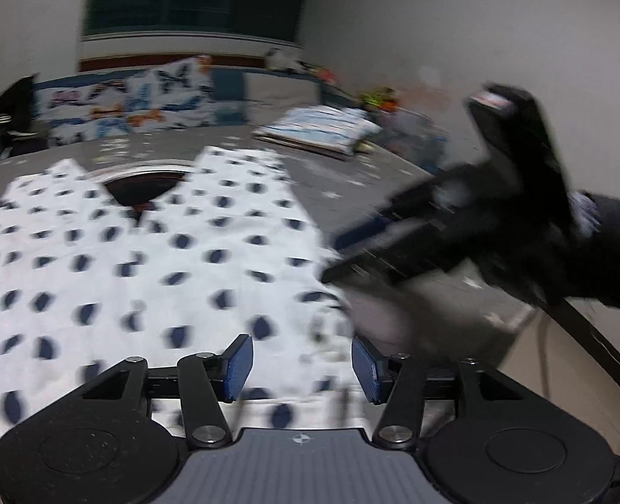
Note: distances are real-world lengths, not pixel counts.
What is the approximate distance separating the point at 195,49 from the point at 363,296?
8.719ft

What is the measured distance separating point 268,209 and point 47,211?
0.264 m

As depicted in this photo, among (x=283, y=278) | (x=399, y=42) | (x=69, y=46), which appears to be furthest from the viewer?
(x=399, y=42)

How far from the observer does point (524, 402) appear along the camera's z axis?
0.061 meters

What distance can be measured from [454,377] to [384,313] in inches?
7.36

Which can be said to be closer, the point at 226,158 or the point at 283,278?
the point at 283,278

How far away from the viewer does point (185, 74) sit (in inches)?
64.35

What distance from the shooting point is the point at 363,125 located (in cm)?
63.9

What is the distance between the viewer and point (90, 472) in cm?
3.8

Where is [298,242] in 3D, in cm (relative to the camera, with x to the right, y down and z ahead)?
(-1.1, -0.9, 30.5)

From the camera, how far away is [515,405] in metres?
0.061

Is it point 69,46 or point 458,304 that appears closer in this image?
point 458,304

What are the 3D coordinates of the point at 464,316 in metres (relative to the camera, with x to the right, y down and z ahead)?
(0.152, 0.062, 0.287)

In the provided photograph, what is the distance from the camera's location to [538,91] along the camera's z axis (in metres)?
1.270

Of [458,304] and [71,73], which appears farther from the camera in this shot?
[71,73]

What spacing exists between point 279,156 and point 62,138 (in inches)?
56.92

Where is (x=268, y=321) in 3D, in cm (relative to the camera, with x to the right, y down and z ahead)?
(-2.9, 4.9, 22.3)

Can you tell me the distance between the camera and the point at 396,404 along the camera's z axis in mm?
72

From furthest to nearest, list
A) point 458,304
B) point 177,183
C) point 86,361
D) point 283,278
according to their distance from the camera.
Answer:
1. point 177,183
2. point 458,304
3. point 283,278
4. point 86,361

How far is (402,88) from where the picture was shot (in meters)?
2.006

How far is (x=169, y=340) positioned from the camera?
0.625 ft

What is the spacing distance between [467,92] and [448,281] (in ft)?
6.058

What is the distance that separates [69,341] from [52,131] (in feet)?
5.644
